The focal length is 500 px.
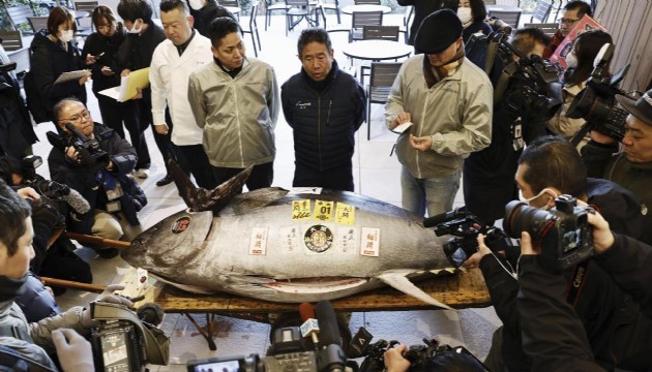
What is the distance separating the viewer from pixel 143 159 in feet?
15.1

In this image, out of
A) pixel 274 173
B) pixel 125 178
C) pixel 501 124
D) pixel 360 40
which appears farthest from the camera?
pixel 360 40

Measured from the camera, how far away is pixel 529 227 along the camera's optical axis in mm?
1406

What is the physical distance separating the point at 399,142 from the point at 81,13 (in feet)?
20.7

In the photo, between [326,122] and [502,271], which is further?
[326,122]

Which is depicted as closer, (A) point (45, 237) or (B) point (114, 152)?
(A) point (45, 237)

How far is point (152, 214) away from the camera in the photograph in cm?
400

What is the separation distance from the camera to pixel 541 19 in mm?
7418

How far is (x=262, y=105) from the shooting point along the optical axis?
3102 millimetres

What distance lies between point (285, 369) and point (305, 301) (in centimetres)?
121

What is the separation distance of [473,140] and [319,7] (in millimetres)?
6324

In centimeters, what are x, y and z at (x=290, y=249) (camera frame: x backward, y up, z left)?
(-244, -31, 17)

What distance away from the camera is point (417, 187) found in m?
3.14

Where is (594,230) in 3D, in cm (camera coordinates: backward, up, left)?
(-143, -13, -77)

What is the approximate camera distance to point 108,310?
162 centimetres

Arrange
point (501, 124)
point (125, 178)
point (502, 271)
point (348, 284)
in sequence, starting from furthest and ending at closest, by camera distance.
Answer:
1. point (125, 178)
2. point (501, 124)
3. point (348, 284)
4. point (502, 271)

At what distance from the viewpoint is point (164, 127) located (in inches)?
144

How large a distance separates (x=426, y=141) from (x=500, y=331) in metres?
1.06

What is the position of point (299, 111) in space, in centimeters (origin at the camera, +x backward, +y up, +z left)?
(-296, 44, 16)

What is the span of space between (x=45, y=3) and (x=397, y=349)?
28.6 feet

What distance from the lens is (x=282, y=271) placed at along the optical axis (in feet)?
7.95

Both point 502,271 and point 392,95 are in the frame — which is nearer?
point 502,271

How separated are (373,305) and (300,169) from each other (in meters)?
1.08
